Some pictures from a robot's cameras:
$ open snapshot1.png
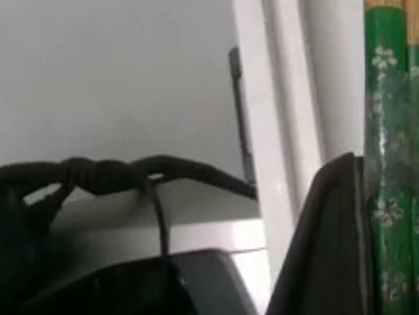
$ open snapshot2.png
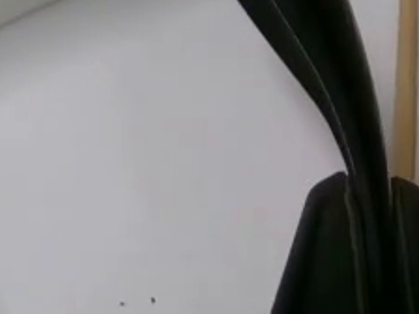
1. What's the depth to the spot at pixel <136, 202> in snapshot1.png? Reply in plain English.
74.4 centimeters, roughly.
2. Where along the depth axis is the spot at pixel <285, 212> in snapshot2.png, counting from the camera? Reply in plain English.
That's 20.2 centimeters.
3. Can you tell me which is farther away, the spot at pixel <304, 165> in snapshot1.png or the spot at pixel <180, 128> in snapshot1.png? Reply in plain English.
I'd go with the spot at pixel <180, 128> in snapshot1.png.
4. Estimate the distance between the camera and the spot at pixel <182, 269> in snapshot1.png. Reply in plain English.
Approximately 70.0 centimeters.
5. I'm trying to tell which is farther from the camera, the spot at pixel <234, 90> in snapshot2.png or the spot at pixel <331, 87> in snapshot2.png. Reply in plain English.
The farther one is the spot at pixel <234, 90> in snapshot2.png.
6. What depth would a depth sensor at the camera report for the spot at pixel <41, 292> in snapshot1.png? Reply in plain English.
About 73.7 centimeters.
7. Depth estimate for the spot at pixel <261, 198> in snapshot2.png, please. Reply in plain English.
20.5 centimeters, roughly.
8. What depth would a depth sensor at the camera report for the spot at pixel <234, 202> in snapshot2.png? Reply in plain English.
Estimated at 20.6 centimeters.
